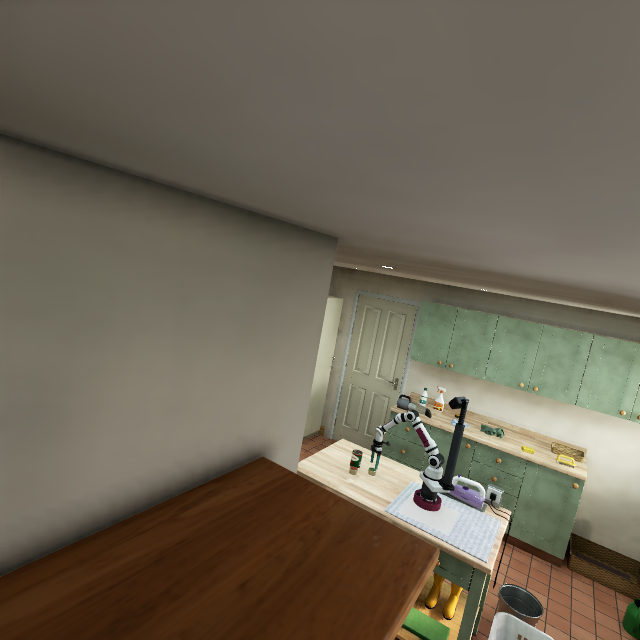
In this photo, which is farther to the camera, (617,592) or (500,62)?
(617,592)

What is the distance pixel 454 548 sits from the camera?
216.1cm

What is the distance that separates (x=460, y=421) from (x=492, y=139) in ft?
8.071

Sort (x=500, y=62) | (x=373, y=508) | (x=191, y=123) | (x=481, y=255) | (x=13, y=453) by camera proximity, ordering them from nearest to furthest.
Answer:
(x=500, y=62), (x=191, y=123), (x=13, y=453), (x=481, y=255), (x=373, y=508)

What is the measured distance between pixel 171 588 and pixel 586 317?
4447 mm

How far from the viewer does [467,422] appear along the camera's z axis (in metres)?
4.266

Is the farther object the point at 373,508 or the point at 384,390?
the point at 384,390

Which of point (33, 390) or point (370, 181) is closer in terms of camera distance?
point (370, 181)

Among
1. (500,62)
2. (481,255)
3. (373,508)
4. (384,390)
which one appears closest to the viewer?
(500,62)

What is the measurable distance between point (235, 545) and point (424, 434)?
2329 mm

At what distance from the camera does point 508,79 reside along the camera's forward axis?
3.54 inches

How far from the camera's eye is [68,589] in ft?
1.022

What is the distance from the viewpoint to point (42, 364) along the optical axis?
1.008ft

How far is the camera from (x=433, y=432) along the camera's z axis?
13.482ft

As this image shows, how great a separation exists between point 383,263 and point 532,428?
143.07 inches

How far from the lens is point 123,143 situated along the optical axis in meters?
0.223

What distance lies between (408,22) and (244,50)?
0.138 feet

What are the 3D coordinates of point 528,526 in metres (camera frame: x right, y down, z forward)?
(1.893, 1.875, 3.659)

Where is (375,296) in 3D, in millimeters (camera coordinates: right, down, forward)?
(697, -295, 5060)

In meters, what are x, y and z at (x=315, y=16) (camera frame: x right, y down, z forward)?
(-0.001, -0.060, 0.079)

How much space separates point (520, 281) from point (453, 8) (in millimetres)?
1005

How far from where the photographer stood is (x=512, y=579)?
333.1 centimetres

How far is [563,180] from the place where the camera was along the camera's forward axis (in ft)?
0.503
